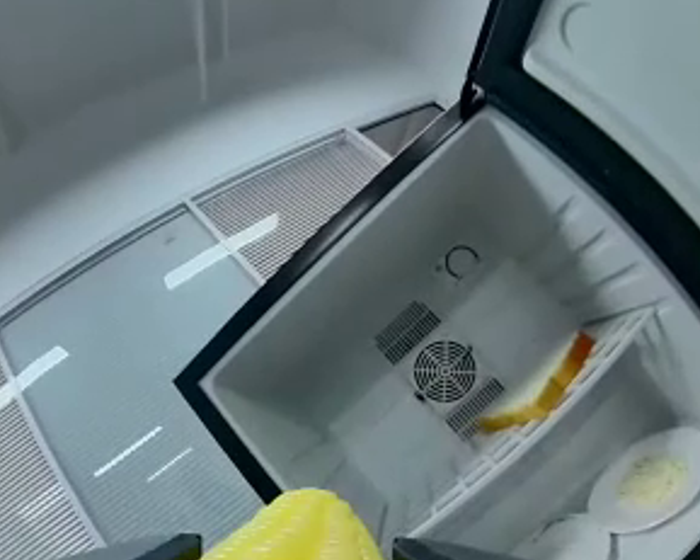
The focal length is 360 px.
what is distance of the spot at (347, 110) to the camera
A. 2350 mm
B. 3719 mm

A.

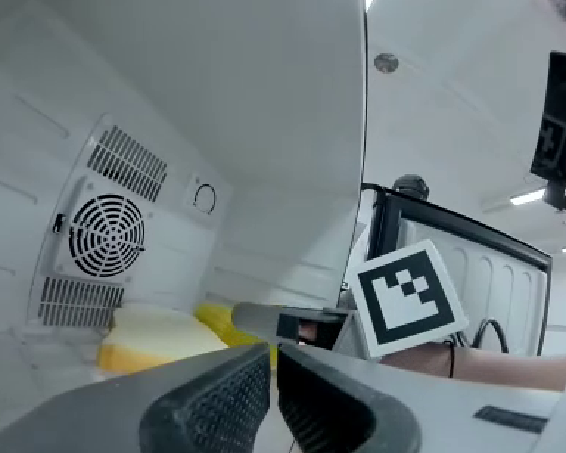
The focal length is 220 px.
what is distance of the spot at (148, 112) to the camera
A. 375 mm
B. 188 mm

B.

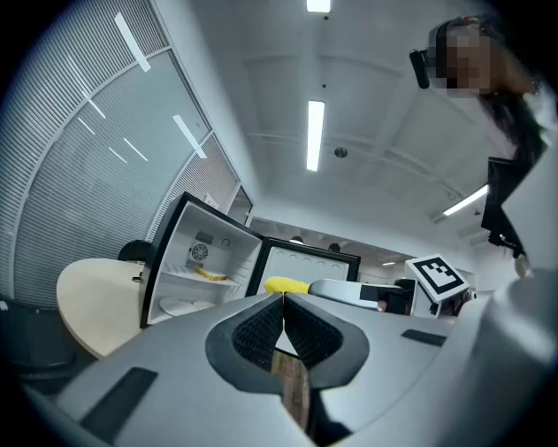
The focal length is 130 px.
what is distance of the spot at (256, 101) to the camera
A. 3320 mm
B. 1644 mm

B.

